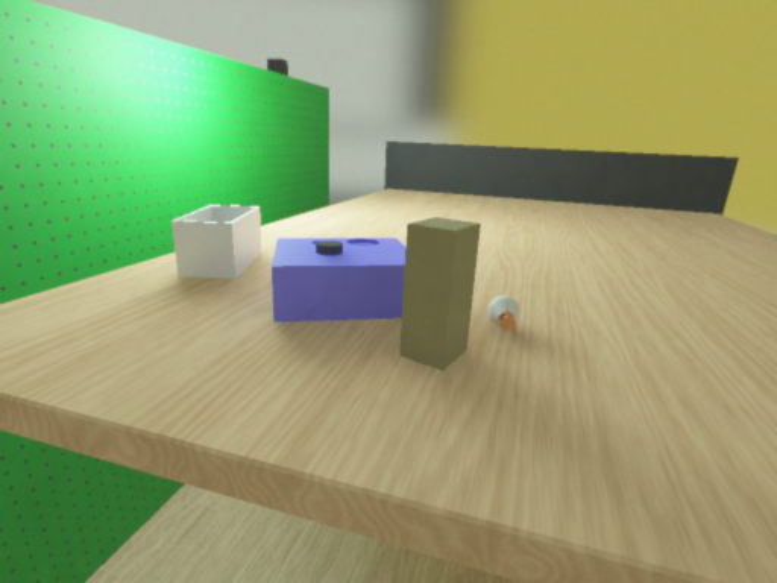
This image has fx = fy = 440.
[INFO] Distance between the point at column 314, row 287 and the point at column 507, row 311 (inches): 6.8 in
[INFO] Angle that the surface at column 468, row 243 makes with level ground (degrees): 90°
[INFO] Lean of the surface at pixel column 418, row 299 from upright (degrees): 0°
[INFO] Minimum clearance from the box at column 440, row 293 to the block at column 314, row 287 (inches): 1.9 in
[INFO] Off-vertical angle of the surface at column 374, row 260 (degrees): 88°
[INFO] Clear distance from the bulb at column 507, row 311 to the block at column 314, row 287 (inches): 2.5 in
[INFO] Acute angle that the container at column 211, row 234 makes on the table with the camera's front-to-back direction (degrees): 2°
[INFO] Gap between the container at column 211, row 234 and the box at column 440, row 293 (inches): 10.1 in
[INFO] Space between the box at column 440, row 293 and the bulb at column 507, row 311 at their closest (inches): 1.7 in
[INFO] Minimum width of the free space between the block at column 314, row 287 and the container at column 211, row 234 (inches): 2.1 in
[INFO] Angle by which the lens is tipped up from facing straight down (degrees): 71°
